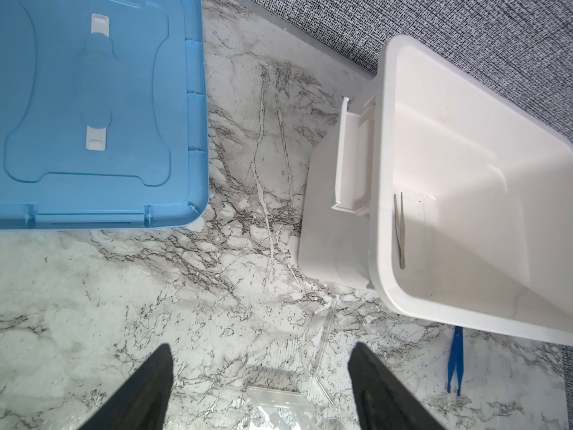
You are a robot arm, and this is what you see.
Prompt: To keep clear of the blue lid, which way should the gripper head, right or left, from the camera's view?
[A] right [B] left
Response: A

Prompt: In the unaltered camera image, is the blue lid to the right or left of the gripper?
[A] right [B] left
Response: B

